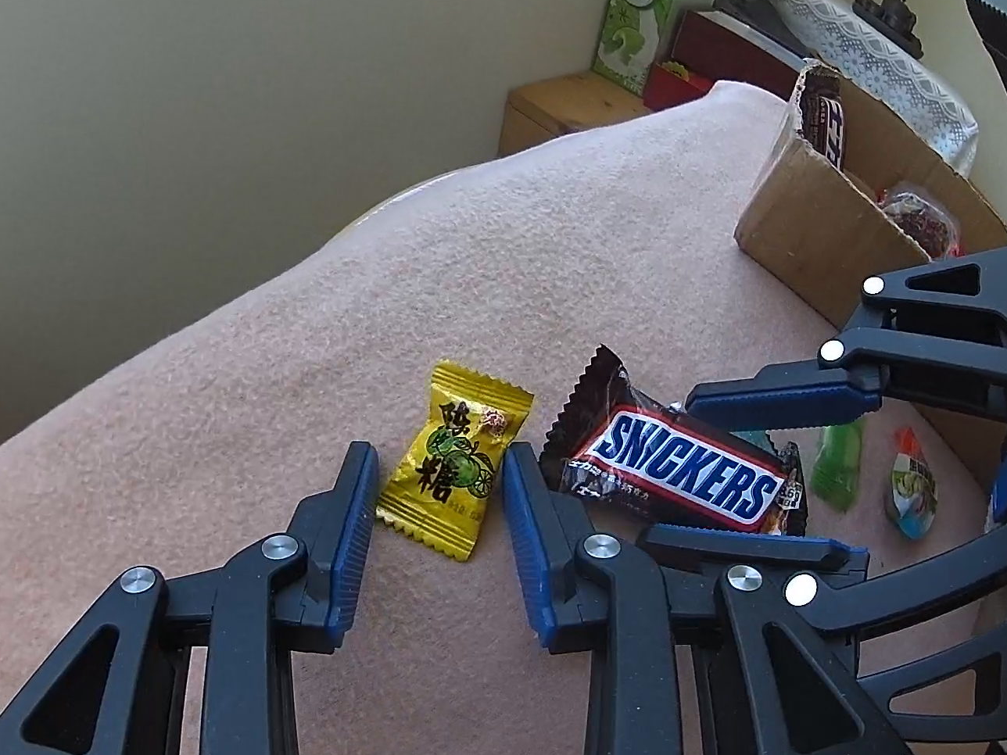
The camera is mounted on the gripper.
(1) Up or down in the image: which way must the yellow candy packet @ x=434, y=495 move to reach the cardboard box @ x=808, y=223?
Solution: Up.
(2) Please say whether the cardboard box @ x=808, y=223 appears left or right of the pink cloth @ x=560, y=248 in the photo.
Solution: Right.
(3) which way does the cardboard box @ x=808, y=223 need to move to get to the yellow candy packet @ x=434, y=495? left or right?
Solution: Left.
(4) Determine whether the yellow candy packet @ x=434, y=495 is down or up from the pink cloth @ x=560, y=248 in the image.
Solution: Down.
